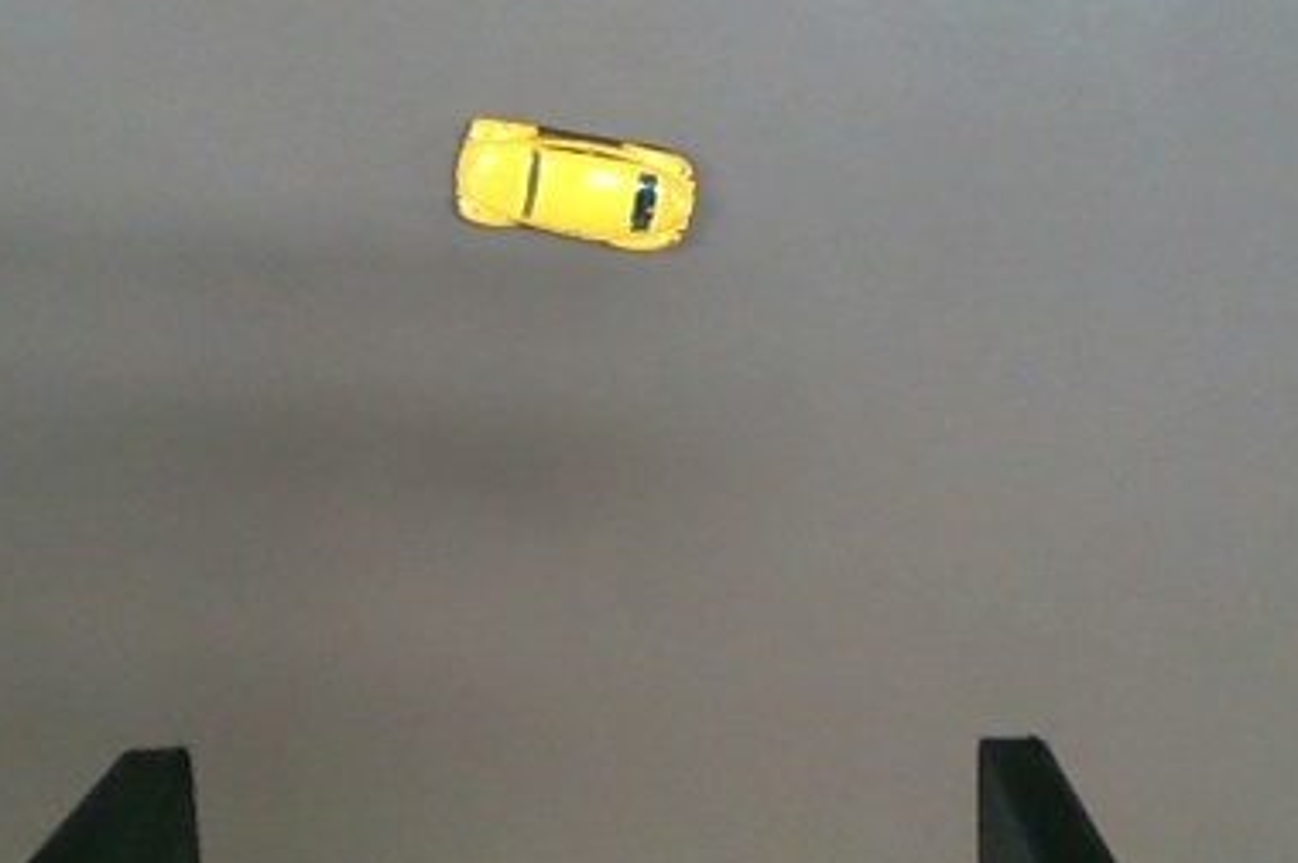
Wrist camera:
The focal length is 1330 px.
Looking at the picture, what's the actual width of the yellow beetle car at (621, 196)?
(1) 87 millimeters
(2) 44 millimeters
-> 2
